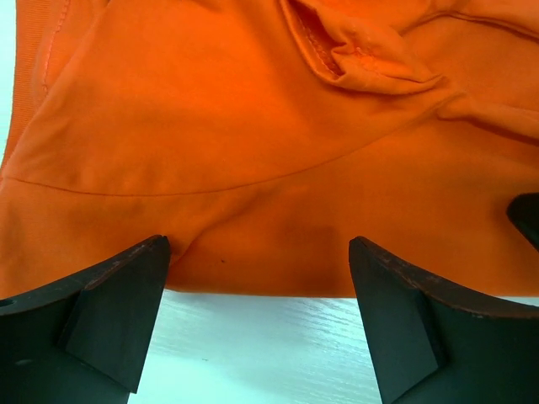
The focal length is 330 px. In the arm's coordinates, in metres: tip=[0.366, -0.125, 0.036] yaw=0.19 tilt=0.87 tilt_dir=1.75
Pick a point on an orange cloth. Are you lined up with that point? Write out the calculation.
Orange cloth: at (264, 132)
Where the gripper would land if it went straight down: (259, 238)
Error right in the picture ≈ 0.003 m
Error up in the picture ≈ 0.051 m
Picture right, in the arm's axes = (cos(yaw), sin(yaw)) = (cos(0.19), sin(0.19)) = (0.982, 0.189)
Picture up, in the arm's axes = (-sin(yaw), cos(yaw)) = (-0.189, 0.982)
Move = error right × picture right + error up × picture up = 0.003 × (0.982, 0.189) + 0.051 × (-0.189, 0.982) = (-0.007, 0.051) m
Target = tip + move = (0.366, -0.125) + (-0.007, 0.051) = (0.359, -0.074) m
Distance to move = √((-0.007)² + 0.051²) = 0.051 m
Lined up (within 0.02 m)? 0.051 ≥ 0.02, so no
